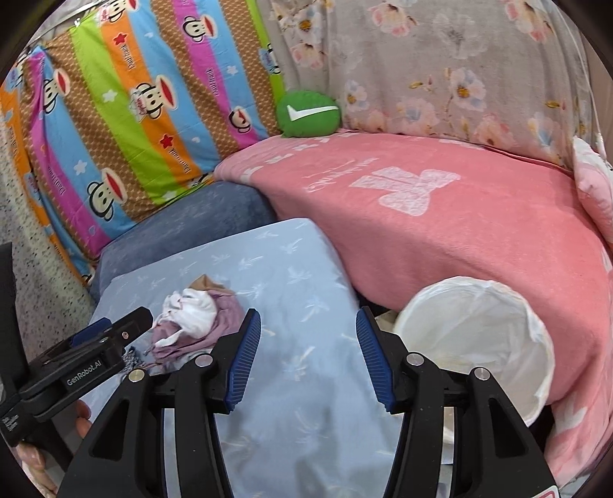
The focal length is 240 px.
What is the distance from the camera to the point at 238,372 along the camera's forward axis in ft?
0.261

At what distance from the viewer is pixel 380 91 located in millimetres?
849

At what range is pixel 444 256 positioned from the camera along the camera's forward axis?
36.0 centimetres

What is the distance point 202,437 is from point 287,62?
1.470 metres

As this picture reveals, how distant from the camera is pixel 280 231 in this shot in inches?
21.61

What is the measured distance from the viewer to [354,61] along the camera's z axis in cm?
80.7

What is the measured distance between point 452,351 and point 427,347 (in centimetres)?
5.5

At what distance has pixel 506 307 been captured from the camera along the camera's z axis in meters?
0.267

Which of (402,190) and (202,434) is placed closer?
(202,434)

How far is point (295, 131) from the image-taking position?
1164 millimetres

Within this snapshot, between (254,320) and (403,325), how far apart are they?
23.2 cm

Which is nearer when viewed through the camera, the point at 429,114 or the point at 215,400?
the point at 215,400

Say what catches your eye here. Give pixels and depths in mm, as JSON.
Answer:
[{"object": "white-lined bin", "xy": [475, 341], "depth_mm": 338}, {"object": "pink sofa", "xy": [460, 230], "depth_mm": 362}]

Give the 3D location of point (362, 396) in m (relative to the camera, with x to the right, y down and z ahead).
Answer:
(0.062, 0.158, 0.233)

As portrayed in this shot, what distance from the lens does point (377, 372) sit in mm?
83

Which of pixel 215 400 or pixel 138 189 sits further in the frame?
pixel 138 189

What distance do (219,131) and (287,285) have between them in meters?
0.953

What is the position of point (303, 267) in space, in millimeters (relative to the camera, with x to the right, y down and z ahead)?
(-8, 17, 436)
